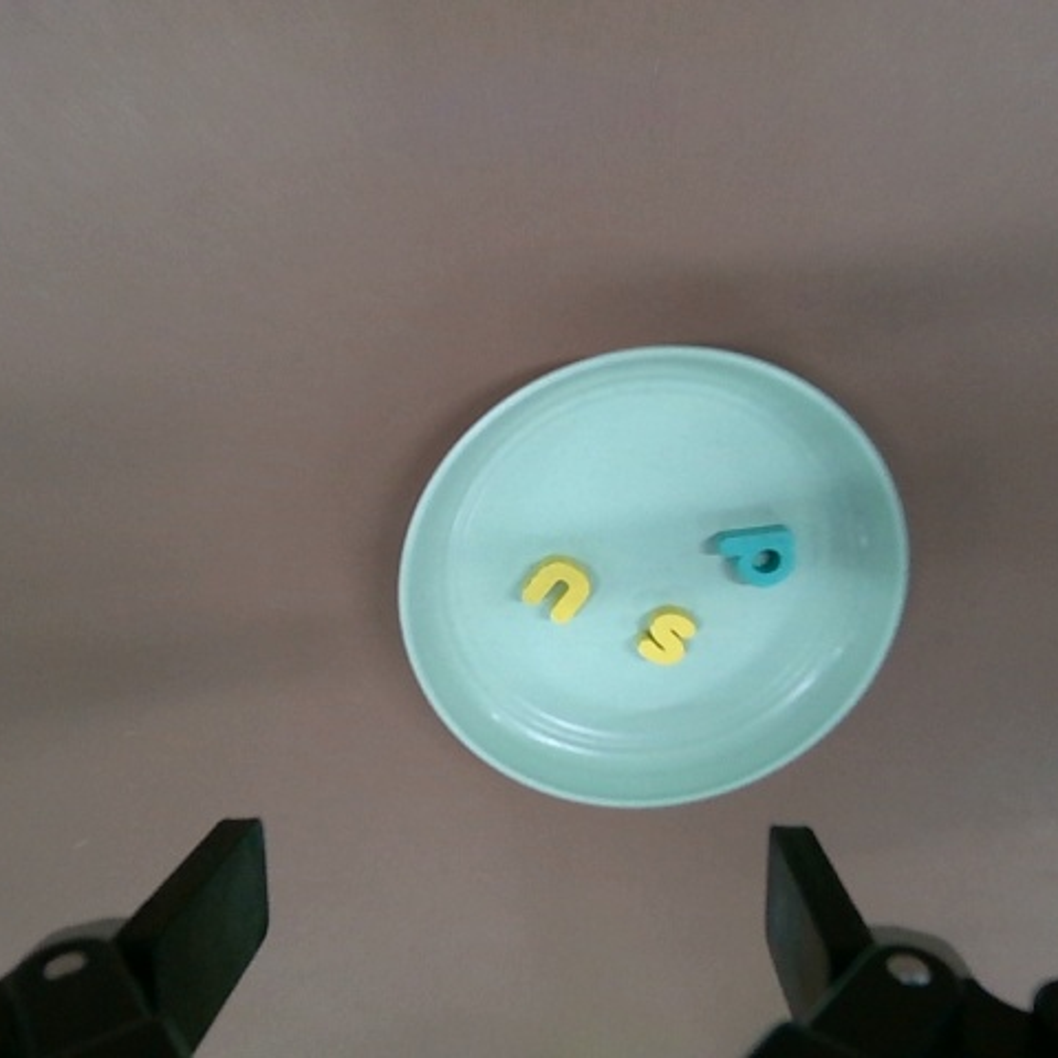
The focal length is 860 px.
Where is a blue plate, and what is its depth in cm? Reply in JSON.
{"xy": [642, 452], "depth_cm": 33.1}
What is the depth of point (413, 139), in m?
0.285
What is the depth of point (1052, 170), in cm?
30.5
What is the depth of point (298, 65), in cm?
27.3
